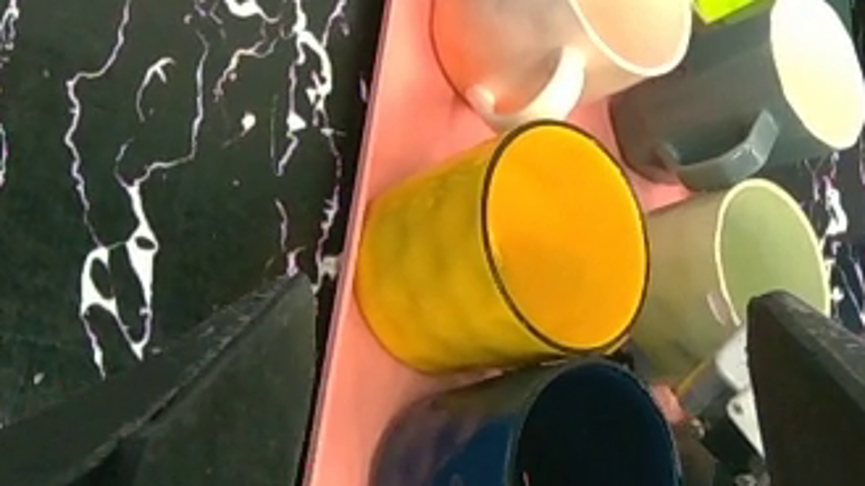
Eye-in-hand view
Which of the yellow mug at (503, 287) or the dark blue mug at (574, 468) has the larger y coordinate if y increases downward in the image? the dark blue mug
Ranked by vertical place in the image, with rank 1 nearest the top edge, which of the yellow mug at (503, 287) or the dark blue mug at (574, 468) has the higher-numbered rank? the dark blue mug
